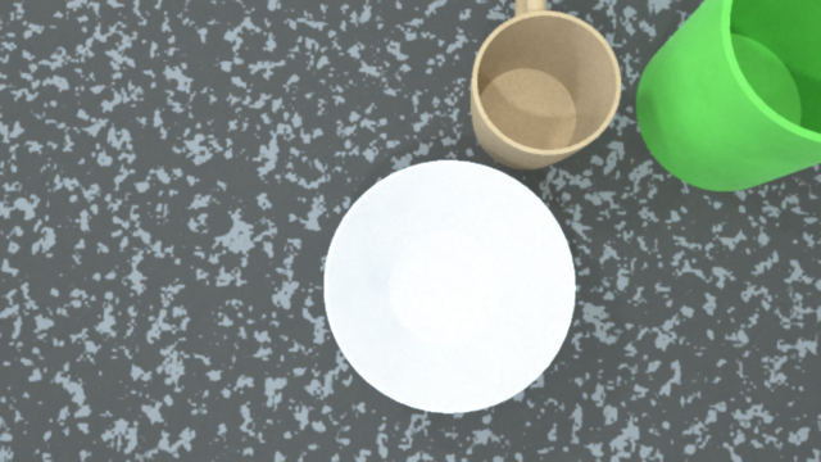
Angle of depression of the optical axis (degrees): 83
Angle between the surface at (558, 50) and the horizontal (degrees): 84
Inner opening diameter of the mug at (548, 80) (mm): 67
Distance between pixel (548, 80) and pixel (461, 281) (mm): 126
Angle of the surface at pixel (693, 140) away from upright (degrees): 0
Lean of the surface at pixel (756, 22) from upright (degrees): 0
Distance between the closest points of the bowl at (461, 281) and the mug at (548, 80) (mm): 11
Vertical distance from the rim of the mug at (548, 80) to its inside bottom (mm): 57
